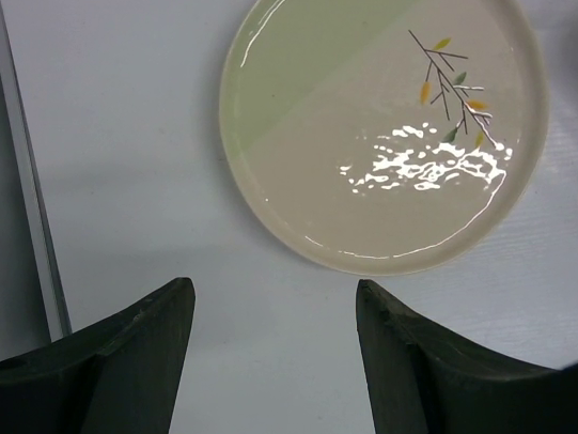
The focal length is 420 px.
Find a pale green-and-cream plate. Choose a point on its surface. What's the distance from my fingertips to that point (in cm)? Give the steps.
Where the fingertips would meet: at (272, 288), depth ≈ 14.9 cm
Pale green-and-cream plate: at (383, 120), depth ≈ 26.9 cm
Forward = object depth - fingertip depth = 26.9 - 14.9 = 12.0 cm
Right of the fingertips ≈ 6.6 cm
Down from the fingertips ≈ -9.5 cm
Straight-line distance = sqrt(forward^2 + right^2 + down^2) = sqrt(12.0^2 + 6.6^2 + (-9.5)^2) = 16.7 cm
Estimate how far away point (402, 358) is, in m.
0.091
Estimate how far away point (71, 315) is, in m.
0.297
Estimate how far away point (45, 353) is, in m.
0.082
